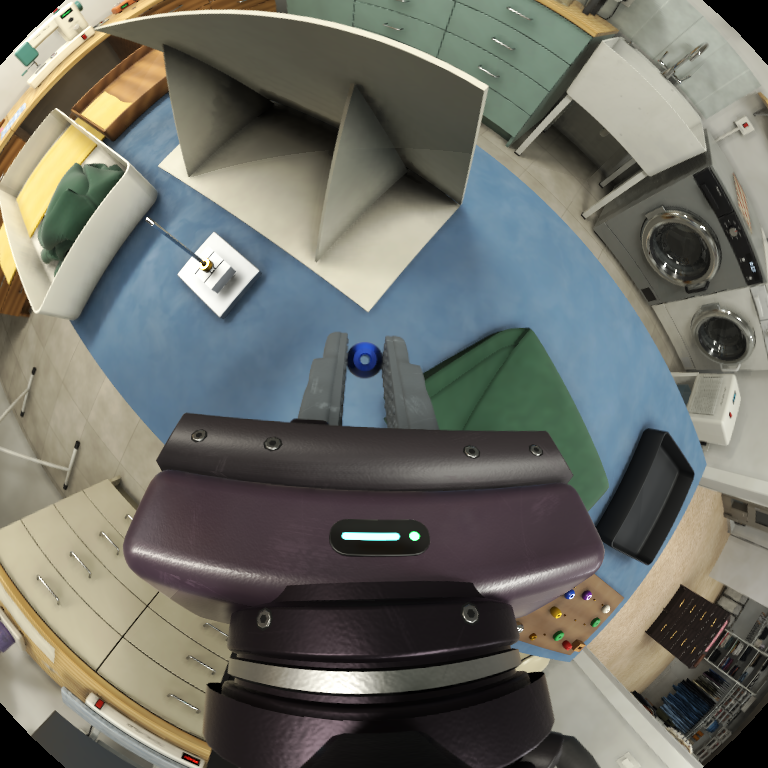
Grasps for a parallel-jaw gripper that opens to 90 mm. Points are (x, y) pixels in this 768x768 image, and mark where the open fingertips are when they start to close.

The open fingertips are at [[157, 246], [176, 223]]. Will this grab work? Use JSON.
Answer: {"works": true}

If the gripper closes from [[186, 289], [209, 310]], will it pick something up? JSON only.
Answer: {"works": false, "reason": "slips"}

